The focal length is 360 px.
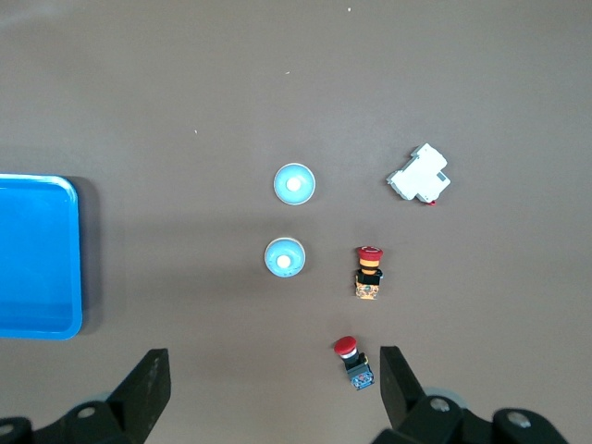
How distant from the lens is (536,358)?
0.577 meters

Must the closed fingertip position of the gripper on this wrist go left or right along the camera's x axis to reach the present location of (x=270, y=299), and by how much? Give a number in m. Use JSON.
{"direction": "left", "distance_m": 0.034}

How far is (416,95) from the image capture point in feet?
1.759

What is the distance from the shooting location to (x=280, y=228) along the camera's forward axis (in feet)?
1.871

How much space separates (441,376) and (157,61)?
0.676 metres

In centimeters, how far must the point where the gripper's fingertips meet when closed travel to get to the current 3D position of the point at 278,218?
41.1

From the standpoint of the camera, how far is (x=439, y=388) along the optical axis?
59.0 cm

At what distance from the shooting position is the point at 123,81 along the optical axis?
550 mm

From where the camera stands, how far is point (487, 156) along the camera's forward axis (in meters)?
0.543

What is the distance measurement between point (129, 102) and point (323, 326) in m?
0.470

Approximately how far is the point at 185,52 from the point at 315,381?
56.6cm

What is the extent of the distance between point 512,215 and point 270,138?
0.394 meters

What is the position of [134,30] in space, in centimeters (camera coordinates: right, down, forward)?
(-24.9, -29.5, 54.0)

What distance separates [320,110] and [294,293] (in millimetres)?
291

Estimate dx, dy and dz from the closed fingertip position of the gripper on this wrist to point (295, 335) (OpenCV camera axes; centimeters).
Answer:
(0.7, 12.5, 42.6)

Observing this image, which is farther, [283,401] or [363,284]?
[283,401]

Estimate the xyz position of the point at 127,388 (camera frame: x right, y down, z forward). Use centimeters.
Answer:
(-5.6, 5.4, 11.7)

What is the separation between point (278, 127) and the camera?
1.806 feet

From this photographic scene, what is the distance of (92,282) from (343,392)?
45.7 cm

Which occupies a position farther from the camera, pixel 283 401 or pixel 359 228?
pixel 283 401

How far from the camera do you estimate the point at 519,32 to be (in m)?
0.519

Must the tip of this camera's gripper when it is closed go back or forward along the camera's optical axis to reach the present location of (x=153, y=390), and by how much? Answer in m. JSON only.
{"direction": "back", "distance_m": 0.032}

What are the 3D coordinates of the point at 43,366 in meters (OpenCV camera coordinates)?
(-0.440, 0.248, 0.612)

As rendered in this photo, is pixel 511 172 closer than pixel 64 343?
Yes

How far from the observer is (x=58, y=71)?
551 mm
